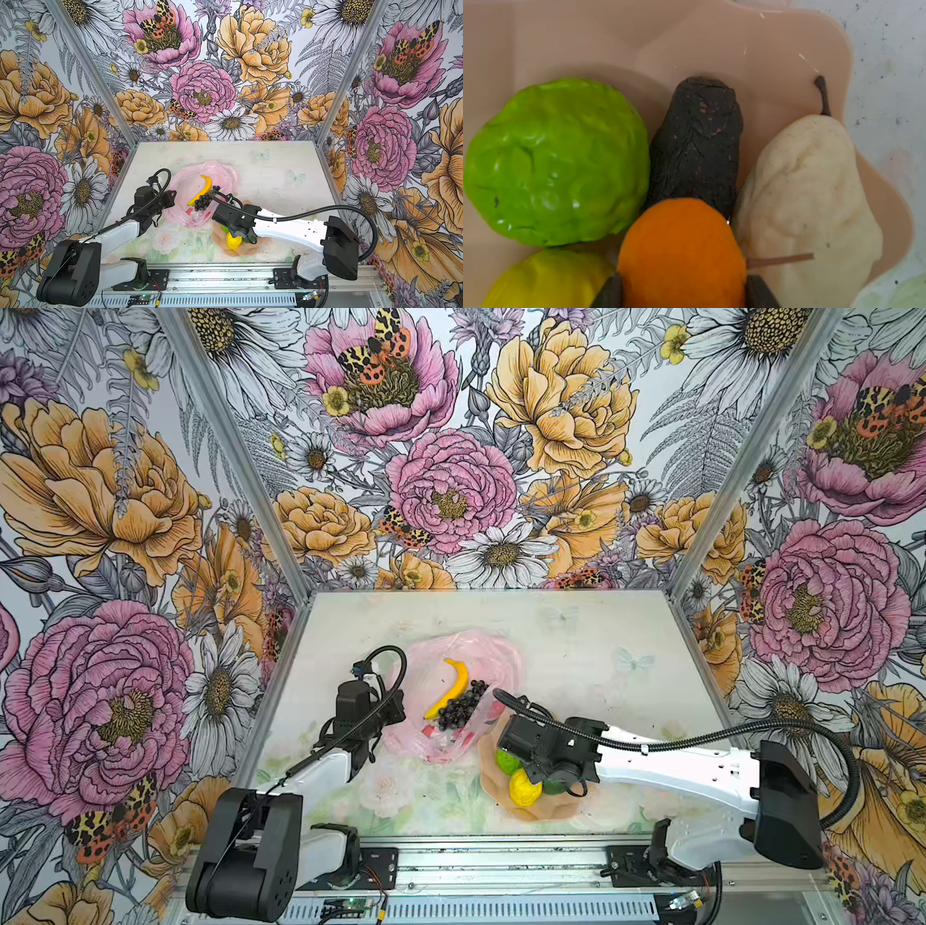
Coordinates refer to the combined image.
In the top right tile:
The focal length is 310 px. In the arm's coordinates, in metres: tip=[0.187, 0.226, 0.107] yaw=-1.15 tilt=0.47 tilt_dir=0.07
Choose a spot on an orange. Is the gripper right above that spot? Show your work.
Orange: pixel (681, 244)
Spot straight below the gripper: (679, 294)
Offset right in the picture ≈ 0.000 m
Offset up in the picture ≈ 0.017 m
Picture right, in the arm's axes = (cos(yaw), sin(yaw)) = (cos(-1.15), sin(-1.15)) = (0.408, -0.913)
Picture up, in the arm's axes = (-sin(yaw), cos(yaw)) = (0.913, 0.408)
Move = offset right * picture right + offset up * picture up = 0.000 * (0.408, -0.913) + 0.017 * (0.913, 0.408) = (0.016, 0.007) m
New position = tip + move = (0.187, 0.226) + (0.016, 0.007) = (0.203, 0.233) m
Length of the move = sqrt(0.016^2 + 0.007^2) = 0.017 m
Lined up (within 0.02 m)? 0.017 < 0.02, so yes
